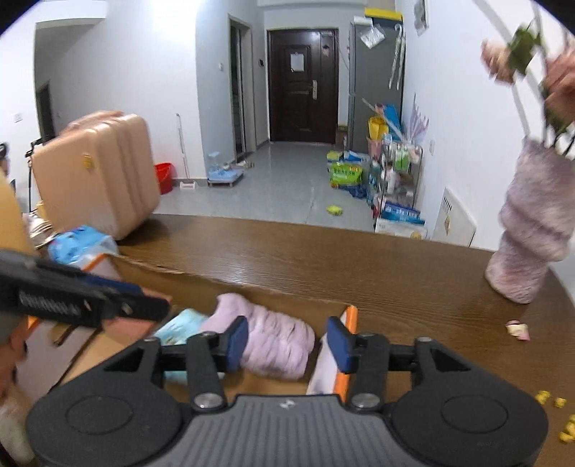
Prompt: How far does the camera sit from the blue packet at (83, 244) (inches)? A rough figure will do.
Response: 14 in

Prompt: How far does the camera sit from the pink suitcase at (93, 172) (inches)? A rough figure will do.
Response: 14 in

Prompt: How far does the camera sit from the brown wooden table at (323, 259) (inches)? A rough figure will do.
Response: 16 in

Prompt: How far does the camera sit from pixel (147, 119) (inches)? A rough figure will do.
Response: 92 in

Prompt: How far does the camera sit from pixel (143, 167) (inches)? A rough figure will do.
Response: 17 in

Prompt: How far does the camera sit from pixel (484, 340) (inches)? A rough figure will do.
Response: 10 in

